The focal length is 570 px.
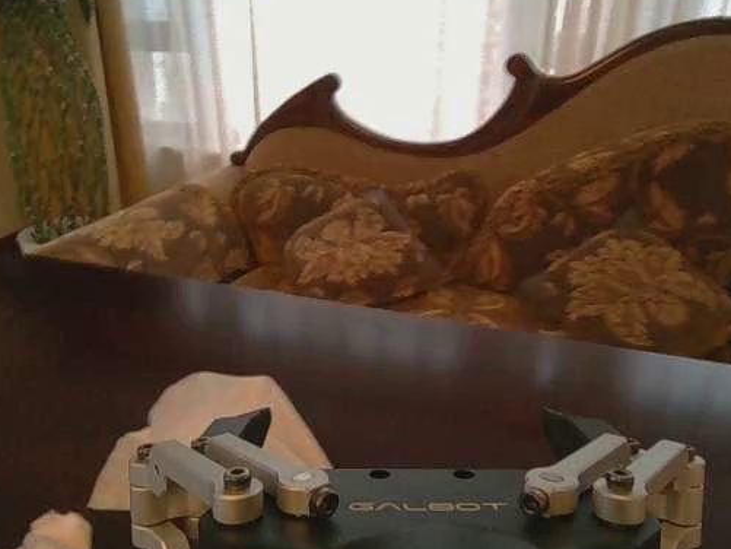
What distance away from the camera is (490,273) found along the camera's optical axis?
1457 mm

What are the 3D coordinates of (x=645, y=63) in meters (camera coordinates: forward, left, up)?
(1.451, -0.718, 0.541)

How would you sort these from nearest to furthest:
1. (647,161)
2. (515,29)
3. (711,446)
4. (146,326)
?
(711,446), (146,326), (647,161), (515,29)

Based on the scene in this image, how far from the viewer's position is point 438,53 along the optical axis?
2.153 m

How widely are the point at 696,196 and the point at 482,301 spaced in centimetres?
54.1

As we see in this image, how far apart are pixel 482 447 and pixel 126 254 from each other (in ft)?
3.749

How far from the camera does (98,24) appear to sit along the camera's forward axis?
235.7cm

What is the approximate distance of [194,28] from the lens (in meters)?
2.408

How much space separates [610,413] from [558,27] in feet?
6.374

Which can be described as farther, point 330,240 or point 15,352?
point 330,240

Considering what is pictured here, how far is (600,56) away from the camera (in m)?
2.003

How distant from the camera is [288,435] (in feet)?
1.197

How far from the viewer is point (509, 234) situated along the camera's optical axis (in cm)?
142.5

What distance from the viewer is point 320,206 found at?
1.581 meters

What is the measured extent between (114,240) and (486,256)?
902 millimetres

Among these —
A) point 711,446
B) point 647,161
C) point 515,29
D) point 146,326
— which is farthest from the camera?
point 515,29

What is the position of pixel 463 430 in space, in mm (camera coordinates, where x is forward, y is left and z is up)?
(397, -69, -109)

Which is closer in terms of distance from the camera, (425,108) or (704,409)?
(704,409)

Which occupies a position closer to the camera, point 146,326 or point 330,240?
point 146,326

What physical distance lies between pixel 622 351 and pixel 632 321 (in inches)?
29.30

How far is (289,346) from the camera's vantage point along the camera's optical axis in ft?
1.625

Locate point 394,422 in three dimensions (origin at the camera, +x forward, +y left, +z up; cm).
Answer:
(40.3, -2.1, -10.5)

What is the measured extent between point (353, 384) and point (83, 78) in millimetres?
1855
